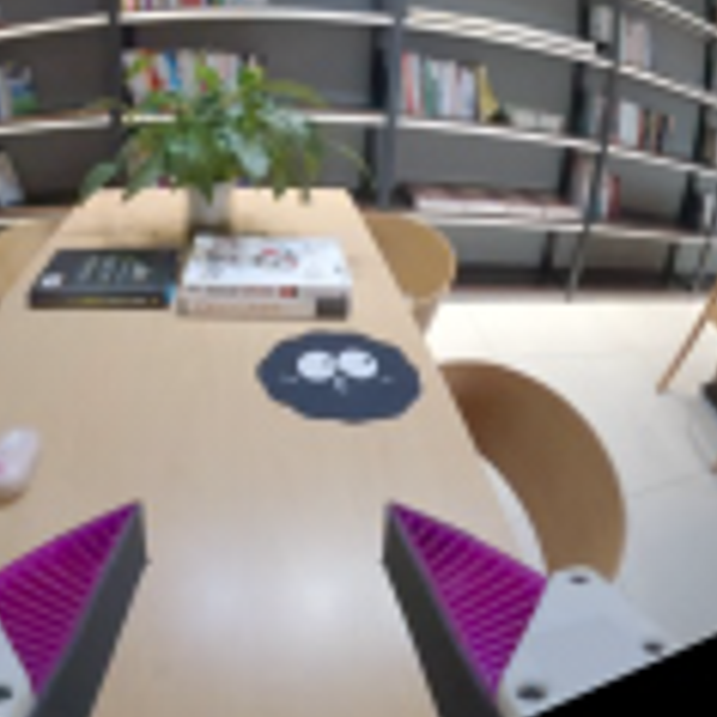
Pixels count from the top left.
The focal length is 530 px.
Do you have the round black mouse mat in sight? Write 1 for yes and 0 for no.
1
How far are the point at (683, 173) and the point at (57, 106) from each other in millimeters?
3600
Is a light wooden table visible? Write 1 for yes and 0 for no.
1
